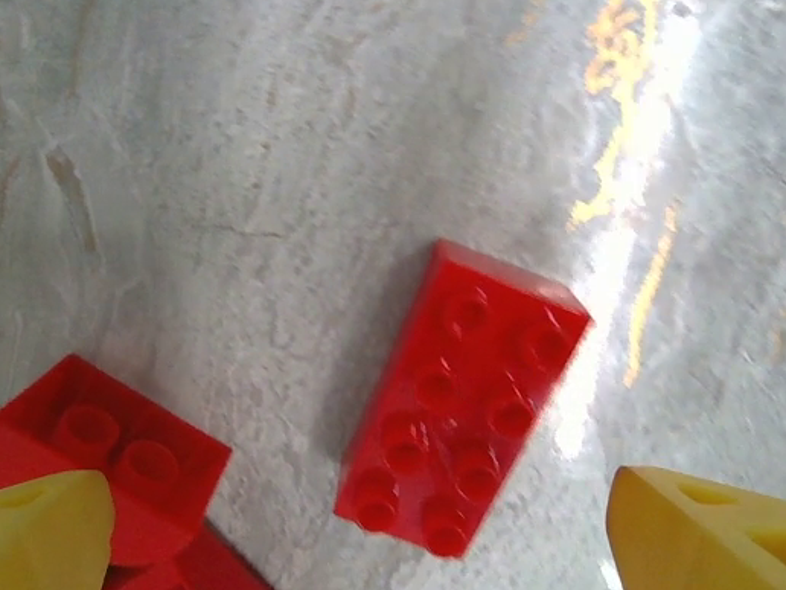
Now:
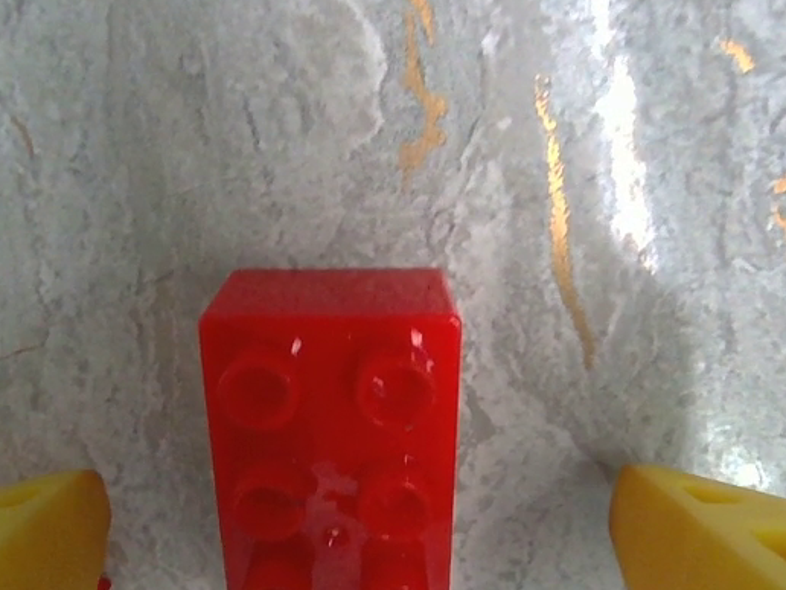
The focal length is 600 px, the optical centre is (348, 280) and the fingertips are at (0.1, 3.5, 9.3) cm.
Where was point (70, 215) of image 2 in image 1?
[352, 162]
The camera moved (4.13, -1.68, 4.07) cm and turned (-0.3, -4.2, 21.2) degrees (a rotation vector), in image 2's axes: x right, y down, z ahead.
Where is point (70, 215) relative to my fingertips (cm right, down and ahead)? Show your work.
Match in image 1: (352, 162)
Lens distortion: small
With the camera's turn undone = (352, 162) rotated by (0.3, 4.2, -21.2) degrees = (351, 157)
Parallax in x = 351 − 70 = 281 px
Pixels from centre = 351 − 348 = 3 px
Depth = (focal length × move right − pixels from centre × move ahead) ÷ parallax = (600 × 4.13 − 3 × 4.07) ÷ 281 = (2478 − 12.21) ÷ 281 = 2465.79 ÷ 281 = 8.8 cm
Right of the camera = (x − centre x) × depth ÷ focal length = (70 − 348) × 8.8 ÷ 600 = -4.1 cm
Down from the camera = (y − centre y) × depth ÷ focal length = (215 − 280) × 8.8 ÷ 600 = -1.0 cm
From the fingertips = (right, down, depth) − fingertips = (-4.1, -1.0, 8.8) − (0.1, 3.5, 9.3) = (-4.2, -4.5, -0.5) cm
Between the fingers? no
